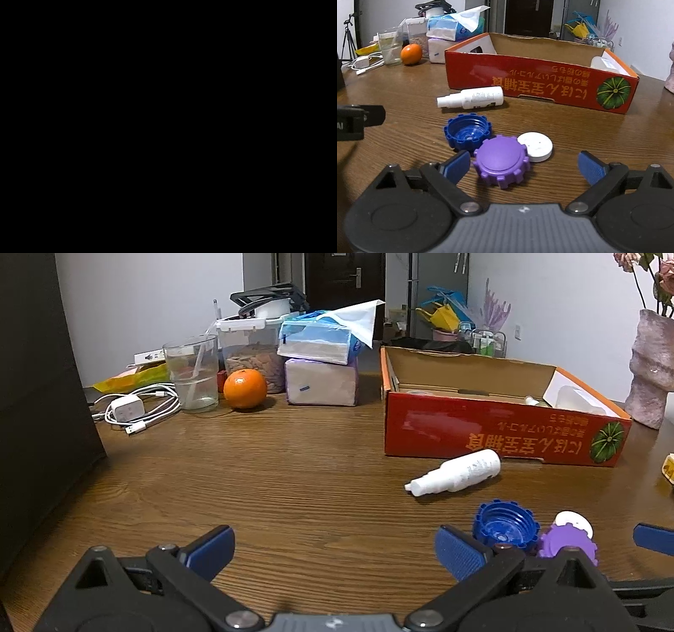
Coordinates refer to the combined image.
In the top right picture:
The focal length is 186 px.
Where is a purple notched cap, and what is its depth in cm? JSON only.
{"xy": [502, 161], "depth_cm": 15.9}
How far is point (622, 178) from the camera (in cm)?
7.3
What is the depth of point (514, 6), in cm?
416.8
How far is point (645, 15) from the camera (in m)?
1.078
